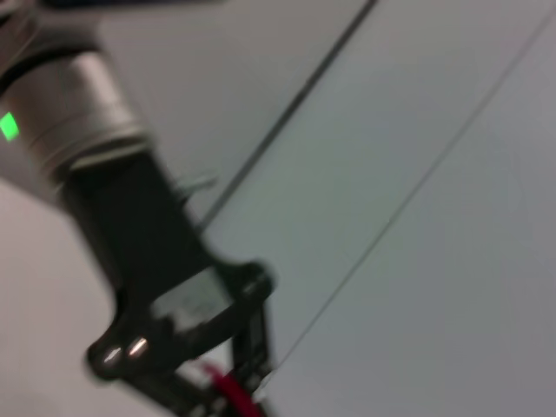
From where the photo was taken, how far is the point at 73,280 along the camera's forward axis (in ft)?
1.654

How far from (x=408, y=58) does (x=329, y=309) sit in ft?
0.958

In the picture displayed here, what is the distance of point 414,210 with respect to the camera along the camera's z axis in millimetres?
547

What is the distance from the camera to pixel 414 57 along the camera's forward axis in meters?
0.590

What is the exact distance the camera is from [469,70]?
1.845ft

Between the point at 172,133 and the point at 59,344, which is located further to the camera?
the point at 172,133

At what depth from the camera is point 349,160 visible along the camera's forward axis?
0.591 metres

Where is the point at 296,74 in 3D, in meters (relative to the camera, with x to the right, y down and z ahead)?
(0.016, -0.166, 0.646)

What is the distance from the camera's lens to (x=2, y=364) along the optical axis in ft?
1.577

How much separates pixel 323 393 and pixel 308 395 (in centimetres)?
1.7

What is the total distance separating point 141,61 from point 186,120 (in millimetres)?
102

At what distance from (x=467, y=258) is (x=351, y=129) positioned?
0.192 metres

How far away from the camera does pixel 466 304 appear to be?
1.665 feet

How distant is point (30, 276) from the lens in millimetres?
504

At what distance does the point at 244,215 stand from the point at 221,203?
0.056 meters

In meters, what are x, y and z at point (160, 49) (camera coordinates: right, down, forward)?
(-0.161, -0.209, 0.692)

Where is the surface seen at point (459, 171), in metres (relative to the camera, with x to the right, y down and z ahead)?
(0.178, -0.039, 0.539)

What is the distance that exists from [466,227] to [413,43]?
0.219 m

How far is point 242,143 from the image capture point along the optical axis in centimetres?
66.4
